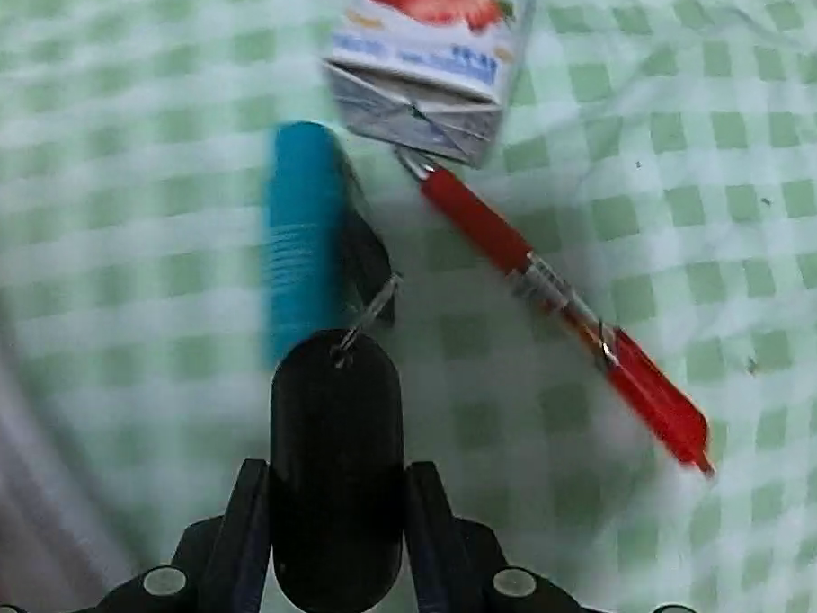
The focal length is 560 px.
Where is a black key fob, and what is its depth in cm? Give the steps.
Position in the image: (336, 476)
Endpoints: (271, 475), (405, 472)
Apparent size = √((405 - 271)² + (475 - 472)²) = 134 px
True size ≈ 2.9 cm
Depth = focal length × true size / apparent size = 560 × 2.9 / 134 = 12.1 cm
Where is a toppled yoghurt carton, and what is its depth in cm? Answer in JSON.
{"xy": [442, 9], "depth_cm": 11.9}
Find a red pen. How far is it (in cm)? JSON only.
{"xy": [563, 315], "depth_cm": 14.5}
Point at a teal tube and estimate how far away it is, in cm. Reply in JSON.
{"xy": [298, 243], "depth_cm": 13.7}
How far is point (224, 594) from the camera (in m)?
0.079
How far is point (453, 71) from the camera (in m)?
0.118
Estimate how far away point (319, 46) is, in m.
0.156
